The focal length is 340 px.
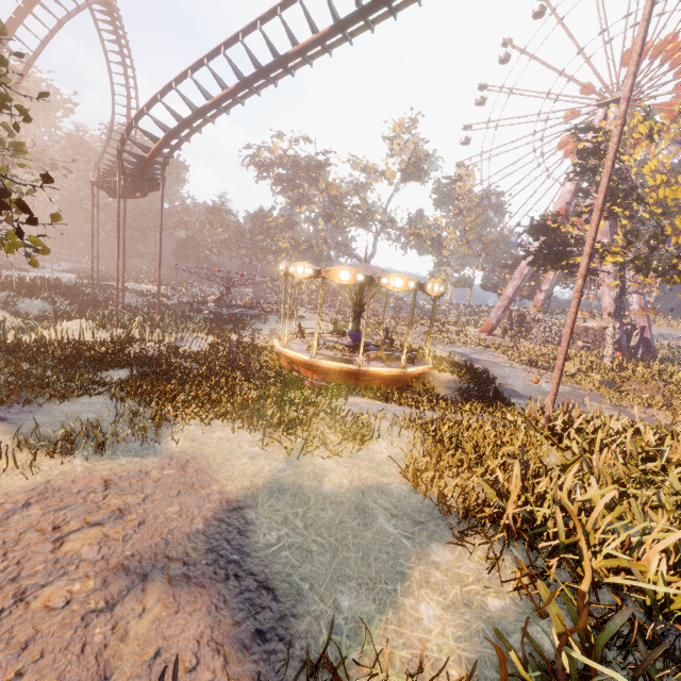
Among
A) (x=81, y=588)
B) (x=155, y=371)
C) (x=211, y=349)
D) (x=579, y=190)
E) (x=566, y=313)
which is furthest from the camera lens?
(x=566, y=313)

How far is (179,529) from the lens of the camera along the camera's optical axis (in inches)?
171

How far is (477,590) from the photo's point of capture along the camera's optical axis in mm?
4023

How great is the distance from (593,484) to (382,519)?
12.6ft

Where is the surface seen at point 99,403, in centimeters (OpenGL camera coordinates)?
(-542, -143, -766)

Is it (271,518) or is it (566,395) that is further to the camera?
(566,395)

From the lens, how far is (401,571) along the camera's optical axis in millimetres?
4141

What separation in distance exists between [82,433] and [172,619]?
4.38 meters

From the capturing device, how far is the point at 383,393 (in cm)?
1391

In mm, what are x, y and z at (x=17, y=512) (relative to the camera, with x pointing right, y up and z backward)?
(-4057, -2159, -4277)

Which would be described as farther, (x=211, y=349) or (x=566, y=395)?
(x=566, y=395)

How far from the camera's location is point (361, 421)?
8250 millimetres

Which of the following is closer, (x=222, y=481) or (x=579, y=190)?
(x=222, y=481)

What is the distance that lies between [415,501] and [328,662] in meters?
3.05

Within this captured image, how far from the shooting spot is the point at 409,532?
4.83 m

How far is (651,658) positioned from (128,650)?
4.37m

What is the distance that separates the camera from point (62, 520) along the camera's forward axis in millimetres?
4238

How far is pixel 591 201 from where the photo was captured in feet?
137

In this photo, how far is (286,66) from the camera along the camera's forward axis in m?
14.0

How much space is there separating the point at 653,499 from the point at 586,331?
3895 centimetres

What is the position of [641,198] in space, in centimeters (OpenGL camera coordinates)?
(1862, 880, -2109)

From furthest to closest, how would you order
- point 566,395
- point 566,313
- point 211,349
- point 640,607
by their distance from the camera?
point 566,313 → point 566,395 → point 211,349 → point 640,607

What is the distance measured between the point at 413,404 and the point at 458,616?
8909 mm
